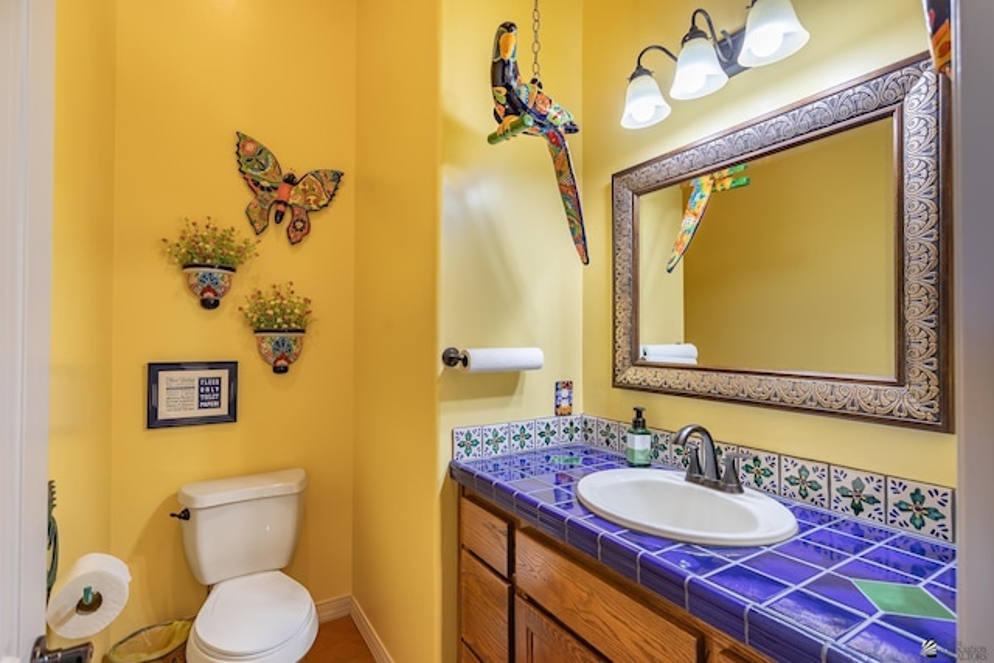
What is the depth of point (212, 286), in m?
1.903
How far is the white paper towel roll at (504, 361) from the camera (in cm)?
147.6
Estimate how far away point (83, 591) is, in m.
0.988
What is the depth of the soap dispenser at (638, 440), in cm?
143.5
